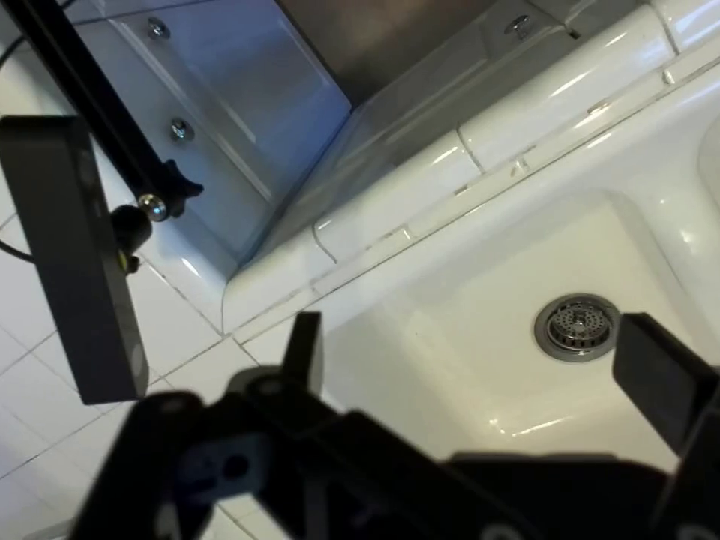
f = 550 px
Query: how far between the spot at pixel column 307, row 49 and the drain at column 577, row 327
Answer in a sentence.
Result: The 3D distance between the spot at pixel column 307, row 49 and the drain at column 577, row 327 comes to 682 millimetres.
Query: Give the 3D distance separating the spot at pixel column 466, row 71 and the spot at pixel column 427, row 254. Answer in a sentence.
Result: The distance separating the spot at pixel column 466, row 71 and the spot at pixel column 427, row 254 is roughly 250 millimetres.
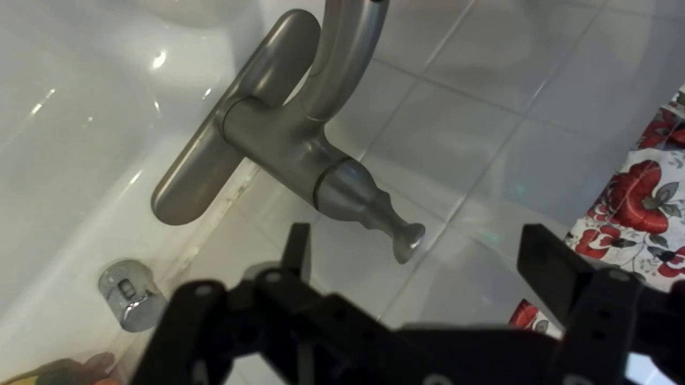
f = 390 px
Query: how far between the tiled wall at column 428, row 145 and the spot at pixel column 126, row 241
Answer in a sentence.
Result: The 3D distance between the tiled wall at column 428, row 145 and the spot at pixel column 126, row 241 comes to 315 millimetres.
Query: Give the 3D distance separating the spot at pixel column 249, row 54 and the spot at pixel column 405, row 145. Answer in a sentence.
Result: The distance separating the spot at pixel column 249, row 54 and the spot at pixel column 405, row 145 is roughly 181 millimetres.
